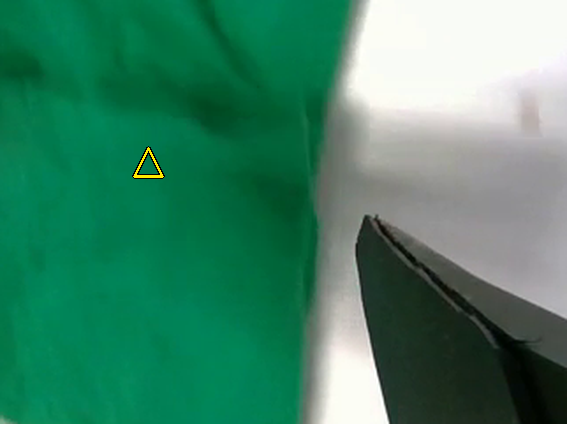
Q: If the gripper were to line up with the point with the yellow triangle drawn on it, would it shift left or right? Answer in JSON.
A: {"answer": "left"}
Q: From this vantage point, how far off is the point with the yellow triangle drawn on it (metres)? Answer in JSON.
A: {"answer_m": 0.278}
